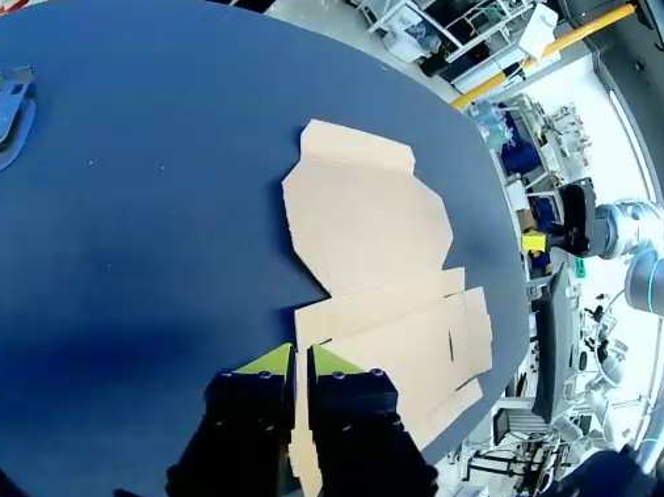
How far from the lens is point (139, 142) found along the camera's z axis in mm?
171

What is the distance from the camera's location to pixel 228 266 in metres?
0.20

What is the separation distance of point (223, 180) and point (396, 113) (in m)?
0.32

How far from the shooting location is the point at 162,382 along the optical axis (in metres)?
0.15

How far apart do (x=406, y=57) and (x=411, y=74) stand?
219 millimetres

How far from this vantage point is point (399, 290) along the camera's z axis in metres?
0.30

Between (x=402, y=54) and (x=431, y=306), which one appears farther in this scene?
(x=402, y=54)

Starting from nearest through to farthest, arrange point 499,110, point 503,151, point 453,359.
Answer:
point 453,359, point 499,110, point 503,151

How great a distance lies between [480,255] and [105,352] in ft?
1.77

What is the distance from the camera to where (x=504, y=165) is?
366.2 cm

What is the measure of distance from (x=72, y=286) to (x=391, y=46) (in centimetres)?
312.1

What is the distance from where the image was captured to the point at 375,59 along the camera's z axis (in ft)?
1.42

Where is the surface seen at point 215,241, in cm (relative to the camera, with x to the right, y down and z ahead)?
(-8.7, -0.5, 19.5)

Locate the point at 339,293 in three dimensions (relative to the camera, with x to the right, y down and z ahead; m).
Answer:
(0.007, 0.040, 0.248)

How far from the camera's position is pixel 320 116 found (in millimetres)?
296

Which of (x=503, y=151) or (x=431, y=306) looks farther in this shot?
(x=503, y=151)

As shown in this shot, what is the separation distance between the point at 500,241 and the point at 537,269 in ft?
12.81

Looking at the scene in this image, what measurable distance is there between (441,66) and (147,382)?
3652 mm

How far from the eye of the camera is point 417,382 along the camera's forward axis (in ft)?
0.94

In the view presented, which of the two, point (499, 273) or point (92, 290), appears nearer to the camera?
point (92, 290)

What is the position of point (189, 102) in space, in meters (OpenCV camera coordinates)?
(-0.127, -0.135, 0.204)

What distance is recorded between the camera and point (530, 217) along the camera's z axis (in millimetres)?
3303

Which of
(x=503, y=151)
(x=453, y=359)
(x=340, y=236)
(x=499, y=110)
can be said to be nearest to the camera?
(x=340, y=236)
